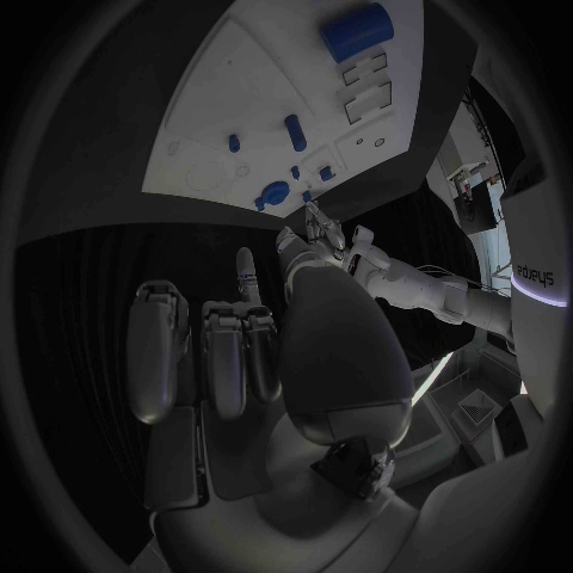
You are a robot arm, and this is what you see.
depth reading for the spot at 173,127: 11 centimetres.
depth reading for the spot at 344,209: 60 centimetres.
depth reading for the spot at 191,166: 18 centimetres.
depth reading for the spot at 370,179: 39 centimetres.
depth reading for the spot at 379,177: 38 centimetres.
